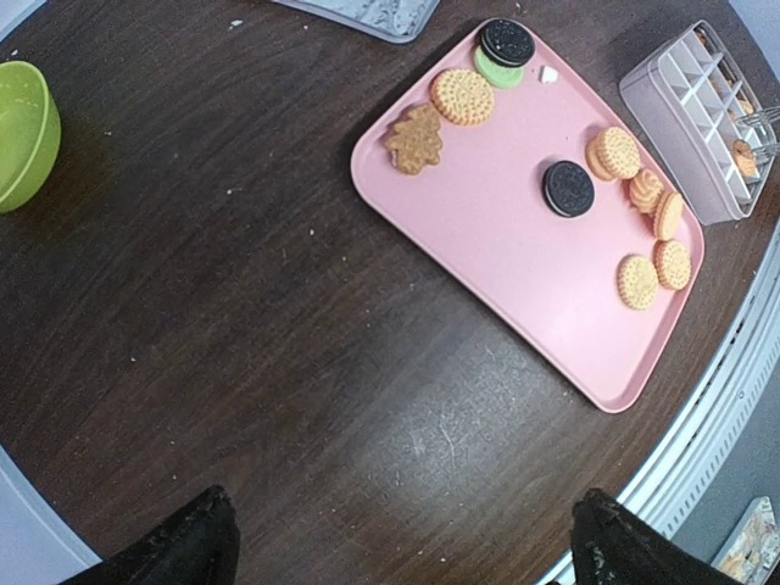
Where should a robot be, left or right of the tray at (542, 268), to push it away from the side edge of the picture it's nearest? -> right
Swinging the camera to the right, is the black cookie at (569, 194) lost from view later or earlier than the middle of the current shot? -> later
